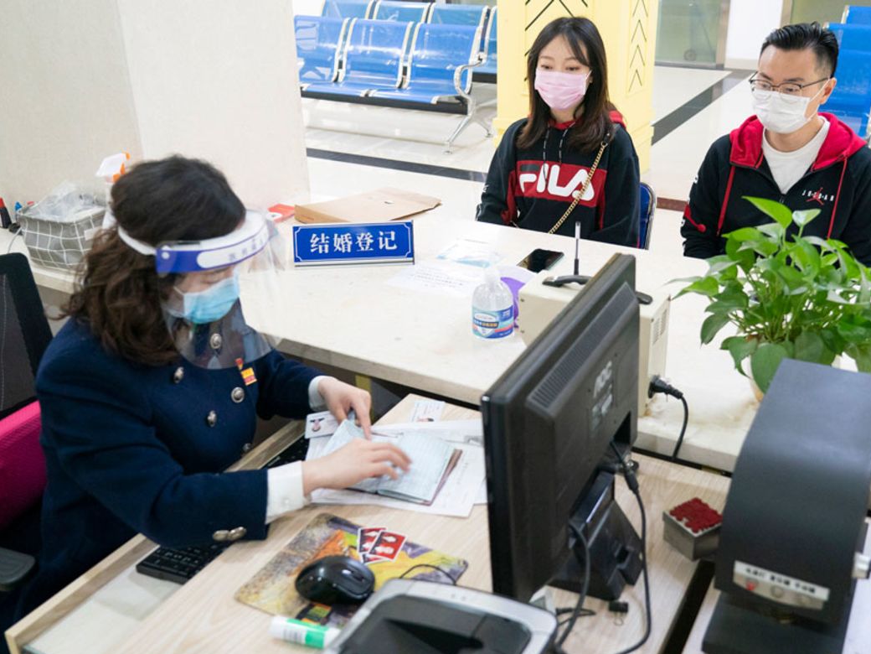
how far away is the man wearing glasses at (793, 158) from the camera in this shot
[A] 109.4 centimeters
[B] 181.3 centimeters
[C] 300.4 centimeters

C

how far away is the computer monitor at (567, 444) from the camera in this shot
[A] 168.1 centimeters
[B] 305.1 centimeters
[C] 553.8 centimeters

A

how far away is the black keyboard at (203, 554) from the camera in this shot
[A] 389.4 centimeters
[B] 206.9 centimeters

B

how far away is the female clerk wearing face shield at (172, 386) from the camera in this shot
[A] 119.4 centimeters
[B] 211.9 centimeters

B

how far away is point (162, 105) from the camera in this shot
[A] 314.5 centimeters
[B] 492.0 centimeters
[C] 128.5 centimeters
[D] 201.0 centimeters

A

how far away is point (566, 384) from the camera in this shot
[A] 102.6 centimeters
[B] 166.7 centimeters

B

